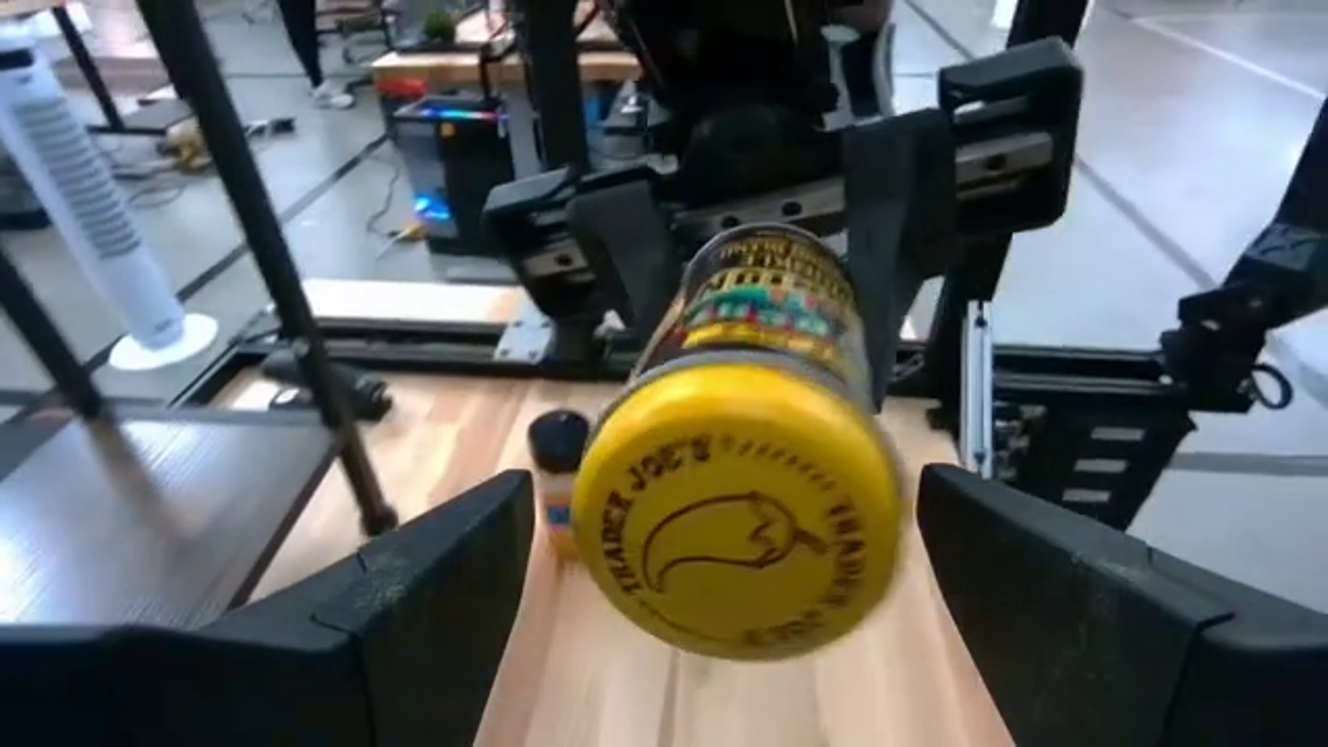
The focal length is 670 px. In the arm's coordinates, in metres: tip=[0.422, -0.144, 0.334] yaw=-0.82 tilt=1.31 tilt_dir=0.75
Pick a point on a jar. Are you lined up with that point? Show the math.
Jar: at (758, 457)
Going straight down, the gripper lands at: (730, 496)
Offset right in the picture ≈ 0.001 m
Offset up in the picture ≈ -0.018 m (measured parallel to the ground, though from here the point appears above the landing spot)
Picture right, in the arm's axes = (cos(yaw), sin(yaw)) = (cos(-0.82), sin(-0.82)) = (0.682, -0.731)
Picture up, in the arm's axes = (-sin(yaw), cos(yaw)) = (0.731, 0.682)
Move = offset right × picture right + offset up × picture up = 0.001 × (0.682, -0.731) + (-0.018) × (0.731, 0.682) = (-0.012, -0.013) m
Goal = tip + move = (0.422, -0.144) + (-0.012, -0.013) = (0.410, -0.157) m
Length of the move = √((-0.012)² + (-0.013)²) = 0.018 m
Lined up (within 0.02 m)? 0.018 < 0.02, so yes
